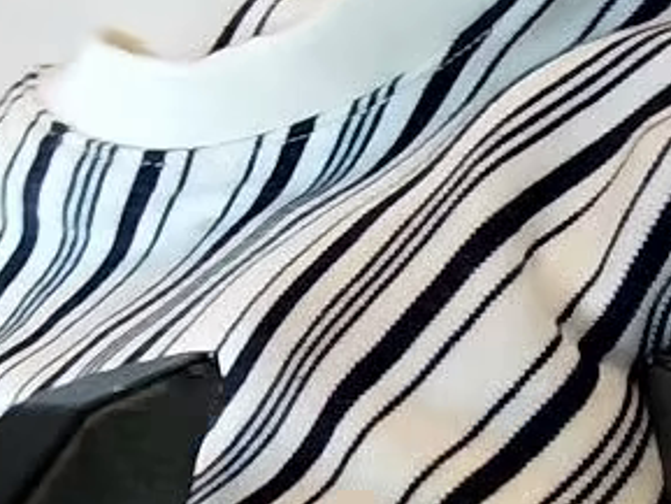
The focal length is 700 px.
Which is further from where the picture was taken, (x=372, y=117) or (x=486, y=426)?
(x=372, y=117)

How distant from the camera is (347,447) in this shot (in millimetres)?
101

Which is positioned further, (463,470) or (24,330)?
(24,330)

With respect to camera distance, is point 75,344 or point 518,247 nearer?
point 518,247

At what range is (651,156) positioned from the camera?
0.317ft

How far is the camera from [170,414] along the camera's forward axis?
0.287 feet

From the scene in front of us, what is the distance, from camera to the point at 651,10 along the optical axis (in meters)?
0.110

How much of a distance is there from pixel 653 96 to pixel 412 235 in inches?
1.68

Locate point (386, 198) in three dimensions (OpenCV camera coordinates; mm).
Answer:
(9, -9, 125)

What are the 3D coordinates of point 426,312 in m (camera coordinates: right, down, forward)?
(0.014, 0.009, 0.106)

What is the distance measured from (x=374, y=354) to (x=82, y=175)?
0.092 m

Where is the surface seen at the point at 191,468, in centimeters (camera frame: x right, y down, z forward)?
(-1.8, 2.8, 9.1)

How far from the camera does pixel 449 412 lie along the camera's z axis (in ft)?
0.313

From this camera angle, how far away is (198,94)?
0.497 feet

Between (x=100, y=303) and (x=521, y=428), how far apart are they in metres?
0.099

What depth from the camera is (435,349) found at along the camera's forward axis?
0.334 ft

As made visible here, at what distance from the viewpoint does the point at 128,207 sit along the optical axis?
0.162 meters

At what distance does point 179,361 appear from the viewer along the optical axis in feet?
0.304

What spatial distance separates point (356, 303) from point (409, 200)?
21mm

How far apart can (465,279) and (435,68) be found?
0.043 metres

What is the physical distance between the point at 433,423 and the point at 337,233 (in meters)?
0.044
